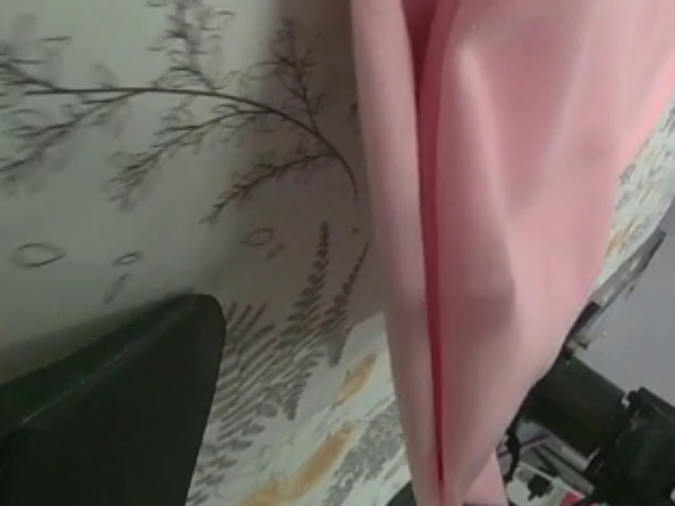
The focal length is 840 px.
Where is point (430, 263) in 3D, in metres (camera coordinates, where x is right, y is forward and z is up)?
(0.016, 0.144, -0.002)

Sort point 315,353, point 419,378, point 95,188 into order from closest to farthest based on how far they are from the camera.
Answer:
point 95,188, point 419,378, point 315,353

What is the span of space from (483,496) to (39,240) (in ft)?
0.359

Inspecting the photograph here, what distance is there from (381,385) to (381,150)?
173mm

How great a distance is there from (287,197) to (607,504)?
0.532 m

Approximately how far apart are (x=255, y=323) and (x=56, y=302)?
0.201ft

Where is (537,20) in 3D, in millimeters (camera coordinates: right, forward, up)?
(32, 129, 37)

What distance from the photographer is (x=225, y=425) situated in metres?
0.202

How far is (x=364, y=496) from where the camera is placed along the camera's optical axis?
37.6cm

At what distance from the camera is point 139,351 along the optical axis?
120 mm

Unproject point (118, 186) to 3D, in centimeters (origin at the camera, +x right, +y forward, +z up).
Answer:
(-3.0, 12.1, 0.9)

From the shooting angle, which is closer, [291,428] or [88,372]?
[88,372]

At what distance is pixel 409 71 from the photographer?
0.419 feet

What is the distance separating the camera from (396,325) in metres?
0.149

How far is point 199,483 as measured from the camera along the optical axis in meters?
0.210

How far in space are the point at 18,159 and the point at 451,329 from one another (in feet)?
0.253

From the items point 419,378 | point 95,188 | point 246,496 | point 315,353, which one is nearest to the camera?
point 95,188

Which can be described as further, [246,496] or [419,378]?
[246,496]

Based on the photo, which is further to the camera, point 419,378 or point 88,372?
point 419,378

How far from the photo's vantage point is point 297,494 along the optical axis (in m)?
0.287

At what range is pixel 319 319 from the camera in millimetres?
211

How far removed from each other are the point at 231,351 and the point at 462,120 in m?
0.076

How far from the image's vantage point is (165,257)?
0.141 metres
